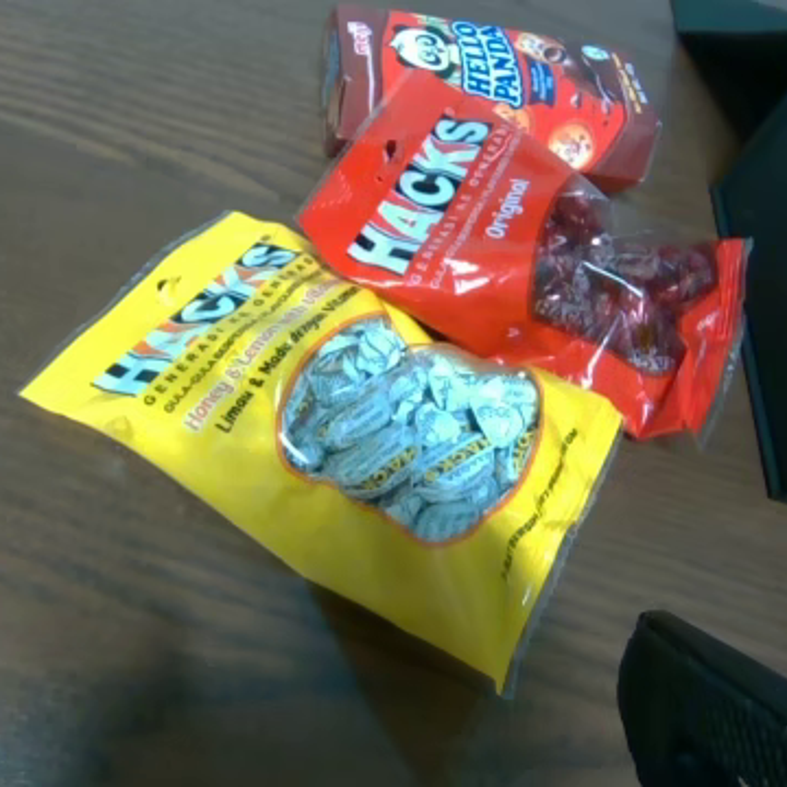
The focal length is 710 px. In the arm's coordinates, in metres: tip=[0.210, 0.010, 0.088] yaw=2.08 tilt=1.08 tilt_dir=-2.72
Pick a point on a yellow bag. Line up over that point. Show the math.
Yellow bag: pixel (401, 460)
Where the gripper would land: (220, 759)
Gap right in the image ≈ 0.040 m
Gap up in the image ≈ 0.067 m
Image right, in the arm's axes = (cos(yaw), sin(yaw)) = (cos(2.08), sin(2.08)) = (-0.487, 0.873)
Image up, in the arm's axes = (-sin(yaw), cos(yaw)) = (-0.873, -0.487)
Move = gap right * image right + gap up * image up = 0.040 * (-0.487, 0.873) + 0.067 * (-0.873, -0.487) = (-0.078, 0.002) m
Goal = tip + move = (0.210, 0.010) + (-0.078, 0.002) = (0.132, 0.012) m
Distance to move = sqrt((-0.078)^2 + 0.002^2) = 0.078 m
Already lined up (within 0.02 m)? 0.078 >= 0.02, so no
